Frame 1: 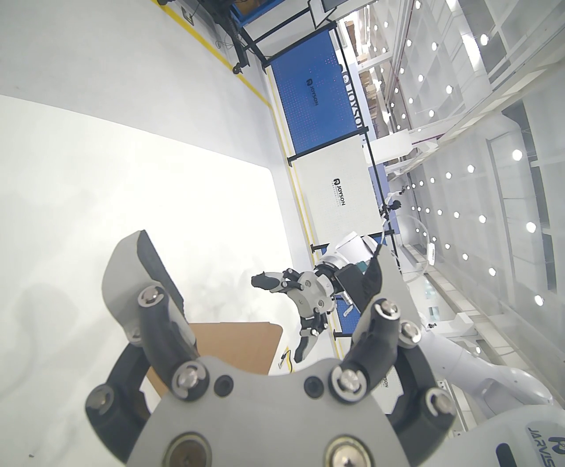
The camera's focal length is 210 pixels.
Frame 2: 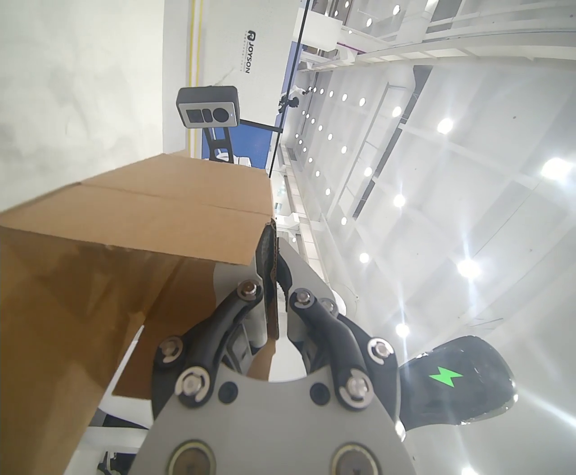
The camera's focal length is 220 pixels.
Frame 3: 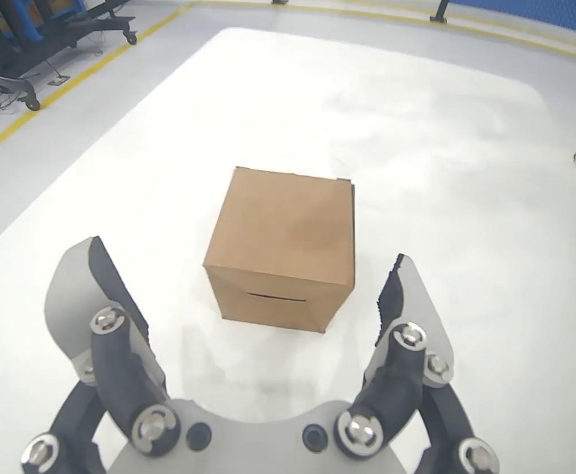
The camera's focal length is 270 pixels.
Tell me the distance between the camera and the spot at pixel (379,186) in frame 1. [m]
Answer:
2.85
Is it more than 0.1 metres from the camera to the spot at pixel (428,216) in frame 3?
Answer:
yes
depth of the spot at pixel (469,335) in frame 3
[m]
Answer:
0.21
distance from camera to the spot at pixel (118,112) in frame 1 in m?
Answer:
0.94
